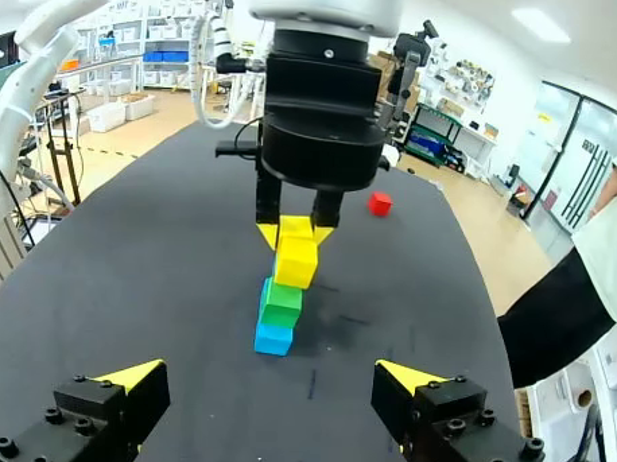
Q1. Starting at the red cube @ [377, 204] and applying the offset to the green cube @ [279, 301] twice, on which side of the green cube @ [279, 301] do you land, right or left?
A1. Left

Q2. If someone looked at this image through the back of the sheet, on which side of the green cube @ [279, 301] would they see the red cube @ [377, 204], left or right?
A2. Left

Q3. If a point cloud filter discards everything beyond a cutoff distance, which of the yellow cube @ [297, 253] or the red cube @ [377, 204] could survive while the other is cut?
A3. The yellow cube

